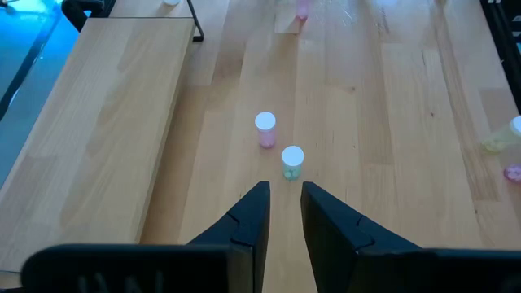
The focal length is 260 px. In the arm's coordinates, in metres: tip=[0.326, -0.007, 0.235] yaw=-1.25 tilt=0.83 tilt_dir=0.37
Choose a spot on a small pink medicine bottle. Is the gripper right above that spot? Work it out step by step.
Small pink medicine bottle: pixel (264, 119)
Spot straight below the gripper: (282, 255)
Error right in the picture: about -0.017 m
Error up in the picture: about 0.155 m
Picture right, in the arm's axes = (cos(yaw), sin(yaw)) = (cos(-1.25), sin(-1.25)) = (0.315, -0.949)
Picture up, in the arm's axes = (-sin(yaw), cos(yaw)) = (0.949, 0.315)
Move = error right * picture right + error up * picture up = -0.017 * (0.315, -0.949) + 0.155 * (0.949, 0.315) = (0.142, 0.065) m
New position = tip + move = (0.326, -0.007) + (0.142, 0.065) = (0.468, 0.058) m
Distance to move = sqrt(0.142^2 + 0.065^2) = 0.156 m
Lined up (within 0.02 m)? 0.156 >= 0.02, so no
